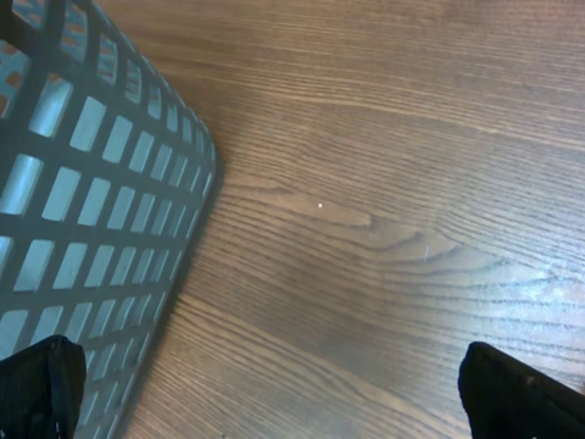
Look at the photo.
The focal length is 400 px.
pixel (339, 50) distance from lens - 14.1 inches
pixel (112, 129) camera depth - 7.9 inches
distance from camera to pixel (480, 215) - 12.1 inches
